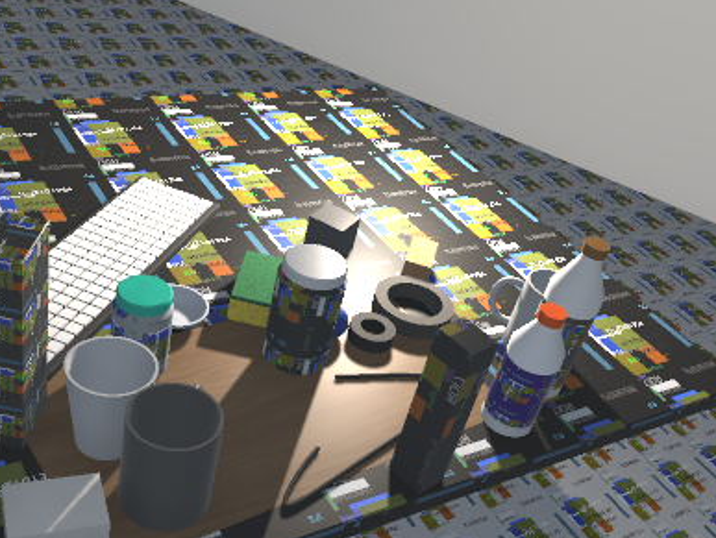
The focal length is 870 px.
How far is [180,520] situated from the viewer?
2.553 feet

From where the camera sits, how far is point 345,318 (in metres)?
1.060

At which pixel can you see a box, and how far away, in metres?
[443, 403], 0.832 metres

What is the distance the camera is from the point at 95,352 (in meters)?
0.837

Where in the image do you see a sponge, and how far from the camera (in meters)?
(254, 289), 1.061 meters

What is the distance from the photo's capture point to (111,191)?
1248 millimetres

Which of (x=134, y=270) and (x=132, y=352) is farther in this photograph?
(x=134, y=270)

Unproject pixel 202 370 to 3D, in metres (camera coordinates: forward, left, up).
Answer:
(0.974, 0.176, -0.115)

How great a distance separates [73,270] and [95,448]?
0.296 metres

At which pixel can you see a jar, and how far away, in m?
(304, 309), 0.945 m

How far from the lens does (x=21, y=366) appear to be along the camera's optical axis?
76.6 cm

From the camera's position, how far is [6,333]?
29.36 inches

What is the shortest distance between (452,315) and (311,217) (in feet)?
0.787

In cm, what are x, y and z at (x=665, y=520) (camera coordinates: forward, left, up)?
(219.6, -78.0, -64.0)

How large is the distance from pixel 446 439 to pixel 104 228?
55.4 centimetres

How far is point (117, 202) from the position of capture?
119.4 centimetres

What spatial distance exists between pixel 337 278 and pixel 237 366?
0.164 meters

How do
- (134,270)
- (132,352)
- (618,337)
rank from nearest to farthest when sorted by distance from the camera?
(132,352) → (134,270) → (618,337)

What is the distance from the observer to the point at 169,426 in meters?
0.820
